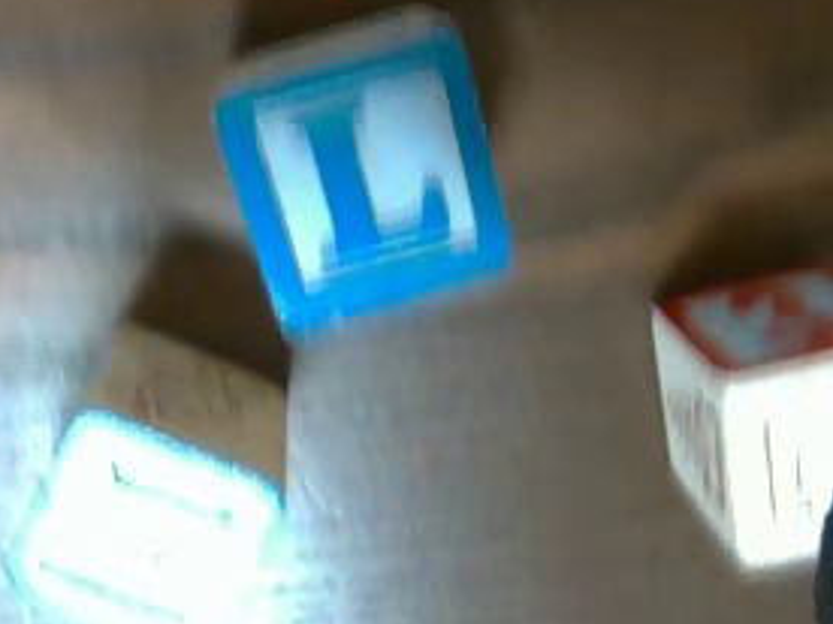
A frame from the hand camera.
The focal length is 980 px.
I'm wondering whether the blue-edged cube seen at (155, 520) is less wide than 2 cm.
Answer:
nope
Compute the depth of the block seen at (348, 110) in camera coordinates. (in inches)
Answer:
4.5 in
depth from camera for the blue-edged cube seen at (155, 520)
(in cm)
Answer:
12.9 cm
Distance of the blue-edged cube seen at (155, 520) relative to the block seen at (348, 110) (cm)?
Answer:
5.9 cm
